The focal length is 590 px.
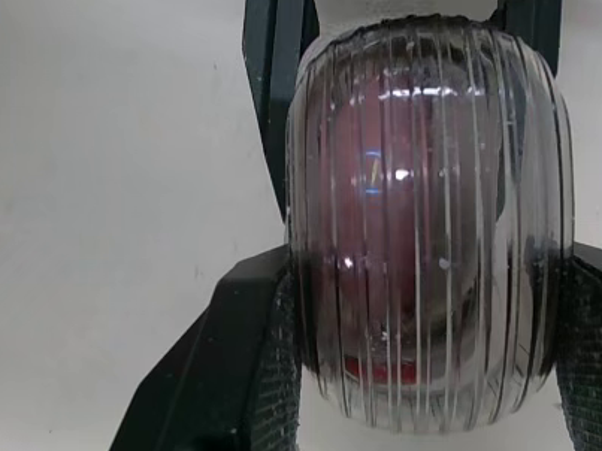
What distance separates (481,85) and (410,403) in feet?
0.152

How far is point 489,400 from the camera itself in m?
0.084

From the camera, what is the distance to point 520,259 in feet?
0.257

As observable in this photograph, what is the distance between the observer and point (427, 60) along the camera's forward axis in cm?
8.1

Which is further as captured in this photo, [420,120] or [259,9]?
[259,9]

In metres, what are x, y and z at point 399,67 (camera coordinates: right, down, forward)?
(0.014, -0.022, 0.081)

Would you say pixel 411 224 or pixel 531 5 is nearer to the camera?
pixel 411 224

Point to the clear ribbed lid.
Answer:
[429, 215]

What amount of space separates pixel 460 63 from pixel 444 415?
0.167ft

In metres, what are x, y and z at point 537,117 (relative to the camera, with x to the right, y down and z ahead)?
(0.033, -0.015, 0.080)

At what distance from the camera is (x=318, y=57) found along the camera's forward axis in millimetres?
92

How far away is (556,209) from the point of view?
0.080m

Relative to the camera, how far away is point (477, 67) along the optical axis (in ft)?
0.264

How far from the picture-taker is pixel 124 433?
6.4cm

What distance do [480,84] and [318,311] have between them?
0.040 meters

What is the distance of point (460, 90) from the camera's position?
0.257 feet
